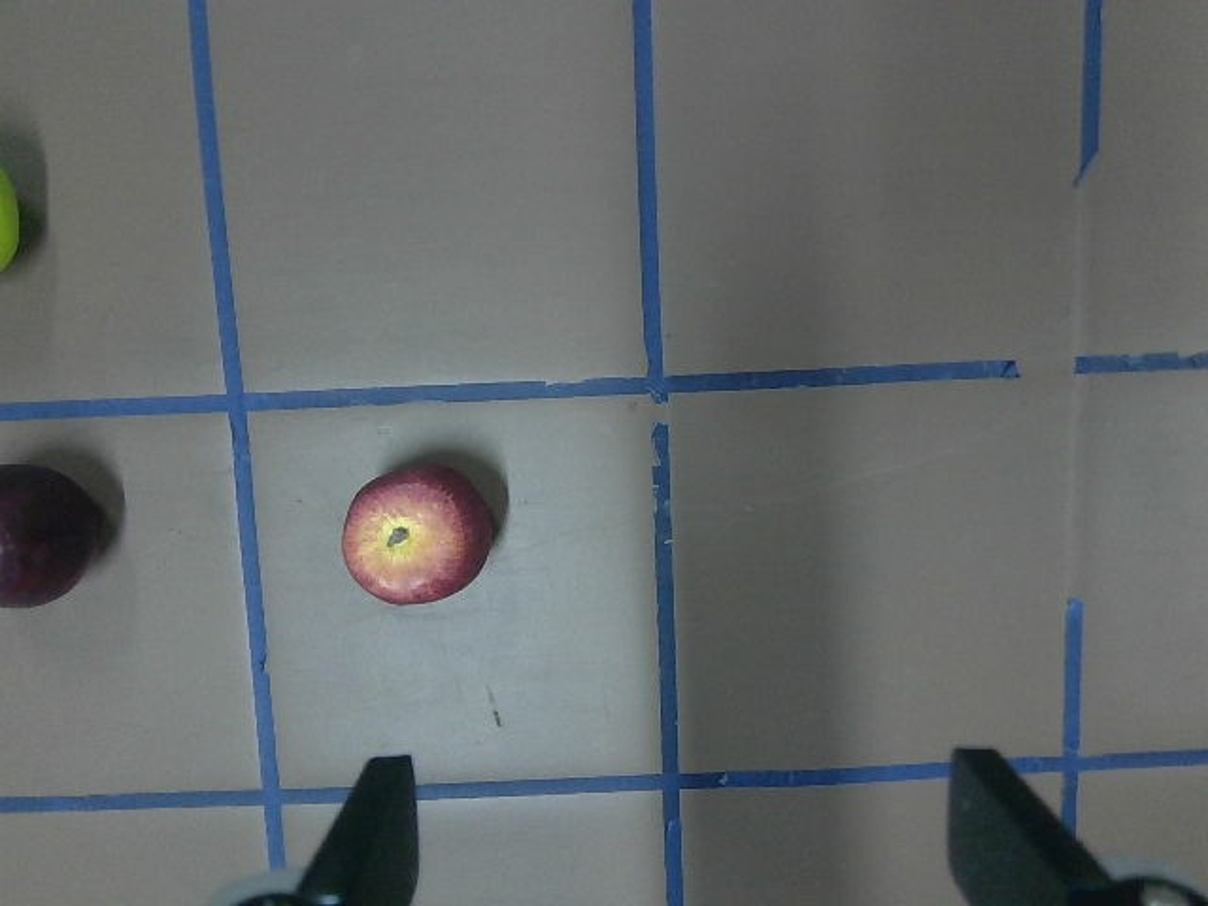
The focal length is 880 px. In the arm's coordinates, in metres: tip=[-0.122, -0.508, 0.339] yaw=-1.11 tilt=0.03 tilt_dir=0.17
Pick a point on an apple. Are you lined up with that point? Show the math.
Apple: pixel (418, 527)
Where the gripper would land: (630, 506)
Gap right in the image ~ -0.110 m
Gap up in the image ~ -0.002 m
Image right, in the arm's axes = (cos(yaw), sin(yaw)) = (cos(-1.11), sin(-1.11)) = (0.445, -0.896)
Image up, in the arm's axes = (-sin(yaw), cos(yaw)) = (0.896, 0.445)
Move = gap right * image right + gap up * image up = -0.110 * (0.445, -0.896) + (-0.002) * (0.896, 0.445) = (-0.051, 0.098) m
Target = tip + move = (-0.122, -0.508) + (-0.051, 0.098) = (-0.173, -0.410) m
Distance to move = sqrt((-0.051)**2 + 0.098**2) = 0.110 m
Lined up (within 0.02 m)? 0.110 >= 0.02, so no
